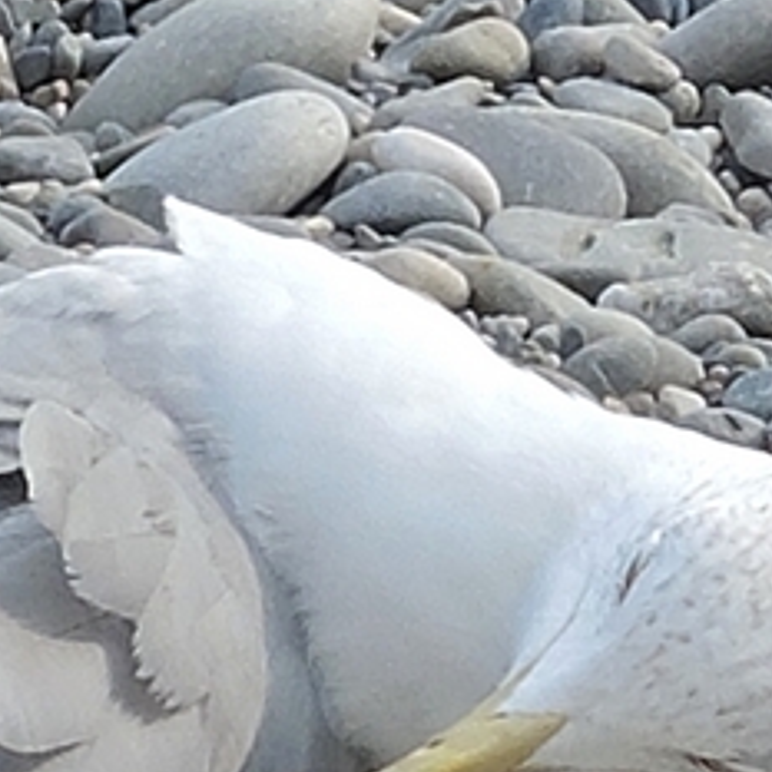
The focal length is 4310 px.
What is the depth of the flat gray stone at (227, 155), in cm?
543.0
